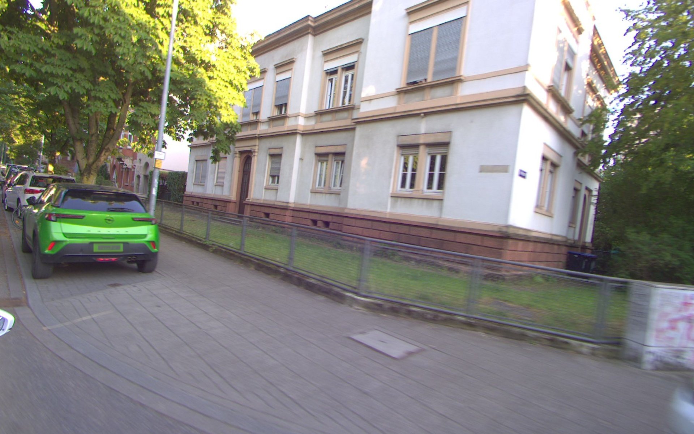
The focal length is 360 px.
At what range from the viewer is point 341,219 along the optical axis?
14630mm

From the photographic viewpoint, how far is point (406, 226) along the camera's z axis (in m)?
11.6

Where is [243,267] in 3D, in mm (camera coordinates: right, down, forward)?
(-2317, 860, 7855)

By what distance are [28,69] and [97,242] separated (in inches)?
225

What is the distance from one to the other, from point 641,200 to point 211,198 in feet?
71.9

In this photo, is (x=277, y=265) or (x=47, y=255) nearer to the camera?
(x=47, y=255)

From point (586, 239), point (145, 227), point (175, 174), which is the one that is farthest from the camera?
point (175, 174)

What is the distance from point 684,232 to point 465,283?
11.2m

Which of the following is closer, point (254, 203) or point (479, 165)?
point (479, 165)

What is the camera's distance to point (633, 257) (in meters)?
12.0

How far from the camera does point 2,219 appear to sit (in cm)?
1181

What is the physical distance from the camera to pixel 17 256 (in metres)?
7.02

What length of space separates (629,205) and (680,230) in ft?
8.54

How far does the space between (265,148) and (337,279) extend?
13.4 m

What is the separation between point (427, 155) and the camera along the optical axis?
1152 centimetres

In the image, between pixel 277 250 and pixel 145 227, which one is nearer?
pixel 145 227

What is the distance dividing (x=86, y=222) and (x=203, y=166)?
811 inches

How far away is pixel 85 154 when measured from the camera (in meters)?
11.8

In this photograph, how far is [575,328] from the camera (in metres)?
5.56

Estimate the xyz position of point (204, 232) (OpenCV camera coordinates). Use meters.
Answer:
(-4.90, 0.18, 12.14)

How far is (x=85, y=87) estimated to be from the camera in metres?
10.2

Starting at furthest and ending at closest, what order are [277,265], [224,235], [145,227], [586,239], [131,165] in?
[131,165]
[586,239]
[224,235]
[277,265]
[145,227]

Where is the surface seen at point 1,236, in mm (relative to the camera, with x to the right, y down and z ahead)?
(-8589, 233, 8832)
